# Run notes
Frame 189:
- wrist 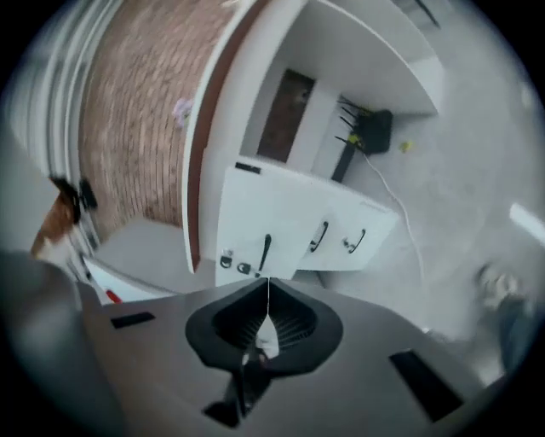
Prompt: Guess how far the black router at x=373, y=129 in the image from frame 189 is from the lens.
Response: around 56.1 cm

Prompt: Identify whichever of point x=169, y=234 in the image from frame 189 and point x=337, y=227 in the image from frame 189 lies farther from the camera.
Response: point x=169, y=234 in the image from frame 189

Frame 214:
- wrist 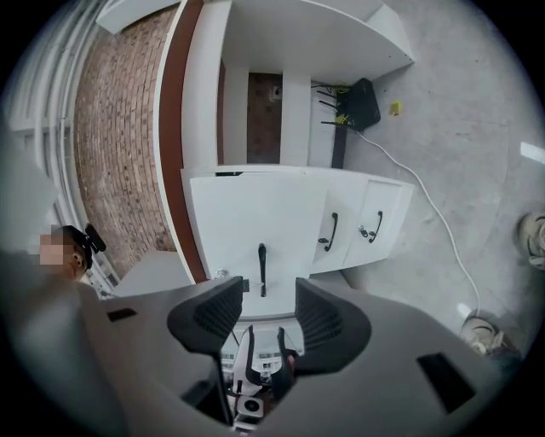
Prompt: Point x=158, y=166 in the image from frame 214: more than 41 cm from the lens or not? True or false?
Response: false

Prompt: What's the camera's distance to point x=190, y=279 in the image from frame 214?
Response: around 27.6 cm

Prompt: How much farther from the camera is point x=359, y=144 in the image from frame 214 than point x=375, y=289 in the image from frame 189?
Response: 16.8 cm

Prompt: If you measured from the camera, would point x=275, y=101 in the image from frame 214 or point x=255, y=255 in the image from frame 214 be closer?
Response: point x=255, y=255 in the image from frame 214

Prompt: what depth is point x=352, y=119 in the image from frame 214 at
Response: around 56.8 cm

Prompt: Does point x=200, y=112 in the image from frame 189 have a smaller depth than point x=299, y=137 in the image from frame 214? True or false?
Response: true

